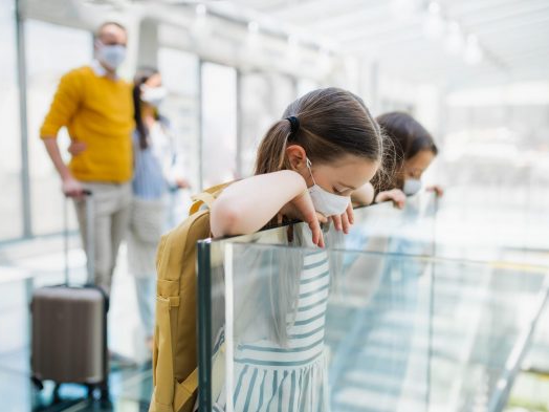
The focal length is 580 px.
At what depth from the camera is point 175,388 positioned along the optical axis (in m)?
1.13

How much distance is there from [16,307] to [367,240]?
3.46 meters

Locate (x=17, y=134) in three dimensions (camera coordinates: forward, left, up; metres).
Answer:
(6.78, 2.99, 0.83)

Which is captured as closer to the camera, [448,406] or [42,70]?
[448,406]

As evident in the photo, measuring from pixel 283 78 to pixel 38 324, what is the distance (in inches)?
334

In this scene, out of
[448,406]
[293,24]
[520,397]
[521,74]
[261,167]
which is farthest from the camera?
[521,74]

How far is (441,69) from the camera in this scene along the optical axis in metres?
13.2

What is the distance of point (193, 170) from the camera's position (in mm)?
8742

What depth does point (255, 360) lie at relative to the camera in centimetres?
113

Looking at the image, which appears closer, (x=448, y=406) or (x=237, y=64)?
(x=448, y=406)

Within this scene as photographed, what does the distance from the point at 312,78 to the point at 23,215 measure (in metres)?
6.18

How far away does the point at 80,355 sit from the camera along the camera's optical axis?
2607mm

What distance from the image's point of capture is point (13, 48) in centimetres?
665

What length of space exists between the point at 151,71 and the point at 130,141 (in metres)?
0.53

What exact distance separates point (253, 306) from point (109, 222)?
224 centimetres

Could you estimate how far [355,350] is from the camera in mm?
1598

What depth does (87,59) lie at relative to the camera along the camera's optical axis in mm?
7328

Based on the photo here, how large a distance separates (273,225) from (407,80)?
13.0 metres

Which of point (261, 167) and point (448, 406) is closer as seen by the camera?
point (261, 167)

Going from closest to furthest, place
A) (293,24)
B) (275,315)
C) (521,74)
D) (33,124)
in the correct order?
1. (275,315)
2. (33,124)
3. (293,24)
4. (521,74)

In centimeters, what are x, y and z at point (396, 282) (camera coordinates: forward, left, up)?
(171, -36, -22)

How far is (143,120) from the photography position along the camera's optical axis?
11.0 ft

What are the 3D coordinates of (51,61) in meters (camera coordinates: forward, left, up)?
(7.00, 2.67, 1.74)
